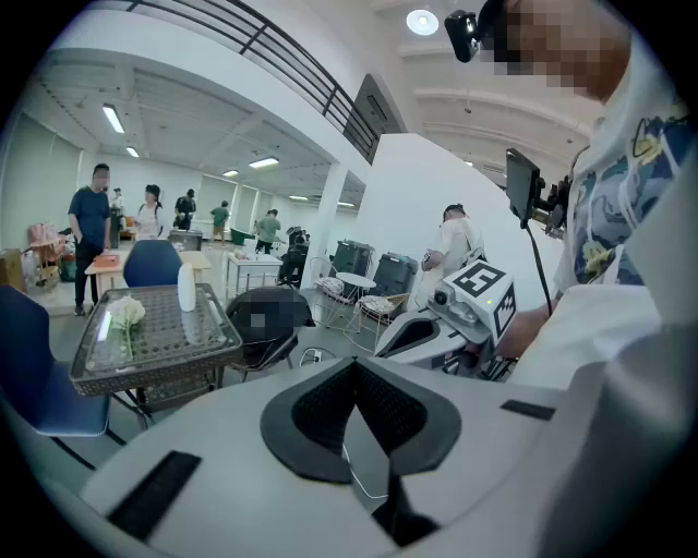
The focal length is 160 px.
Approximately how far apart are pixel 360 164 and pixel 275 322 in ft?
10.925

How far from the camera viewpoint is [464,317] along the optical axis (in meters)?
0.167

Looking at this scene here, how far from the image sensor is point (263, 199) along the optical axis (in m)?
5.172

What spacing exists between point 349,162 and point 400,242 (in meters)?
1.792

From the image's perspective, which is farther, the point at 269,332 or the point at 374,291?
the point at 374,291

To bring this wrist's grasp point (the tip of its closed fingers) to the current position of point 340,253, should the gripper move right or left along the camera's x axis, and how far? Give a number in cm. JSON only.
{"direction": "left", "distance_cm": 18.8}

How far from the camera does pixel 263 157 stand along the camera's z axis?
331.1 centimetres

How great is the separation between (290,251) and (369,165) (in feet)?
8.243

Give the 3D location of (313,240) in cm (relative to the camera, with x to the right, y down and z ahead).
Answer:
(-69.2, -68.6, 296.4)

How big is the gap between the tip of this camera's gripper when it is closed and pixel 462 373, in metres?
0.176

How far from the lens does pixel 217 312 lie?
0.630m

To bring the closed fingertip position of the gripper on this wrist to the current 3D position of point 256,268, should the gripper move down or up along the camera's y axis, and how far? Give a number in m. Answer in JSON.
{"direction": "up", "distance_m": 0.176}

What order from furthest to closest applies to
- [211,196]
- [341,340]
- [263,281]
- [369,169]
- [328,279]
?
[211,196] → [369,169] → [263,281] → [328,279] → [341,340]

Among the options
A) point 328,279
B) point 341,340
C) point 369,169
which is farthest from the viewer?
point 369,169

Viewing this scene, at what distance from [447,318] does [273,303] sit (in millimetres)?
1039

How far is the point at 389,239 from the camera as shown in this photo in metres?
3.170

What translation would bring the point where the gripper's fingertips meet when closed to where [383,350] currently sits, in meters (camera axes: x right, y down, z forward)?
(0.030, 0.032, 0.071)

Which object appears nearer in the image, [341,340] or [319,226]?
[341,340]

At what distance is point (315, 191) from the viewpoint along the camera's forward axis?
521.5cm

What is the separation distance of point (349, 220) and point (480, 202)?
4151mm

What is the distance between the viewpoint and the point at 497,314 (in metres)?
0.140

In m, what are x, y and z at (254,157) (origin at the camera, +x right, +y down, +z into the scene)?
(-2.480, -3.094, 3.338)

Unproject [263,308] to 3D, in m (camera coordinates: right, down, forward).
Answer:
(-0.550, 0.199, 0.957)

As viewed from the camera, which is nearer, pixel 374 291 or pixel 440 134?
pixel 374 291

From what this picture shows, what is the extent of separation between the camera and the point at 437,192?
8.898 ft

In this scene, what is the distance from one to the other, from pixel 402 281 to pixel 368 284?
0.650m

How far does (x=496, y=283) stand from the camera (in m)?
0.150
